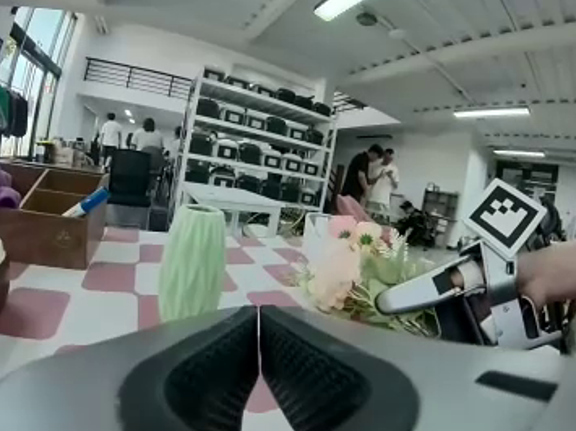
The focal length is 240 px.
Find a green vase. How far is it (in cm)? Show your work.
Position in the image: (197, 256)
Endpoints: (163, 262), (224, 262)
Size in pixels = 224 - 163 = 61 px
Real size ≈ 4.9 cm
Depth = focal length × real size / size in pixels = 240 × 4.9 / 61 = 19.3 cm
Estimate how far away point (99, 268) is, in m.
0.292
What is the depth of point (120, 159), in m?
2.578
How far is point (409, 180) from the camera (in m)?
4.969
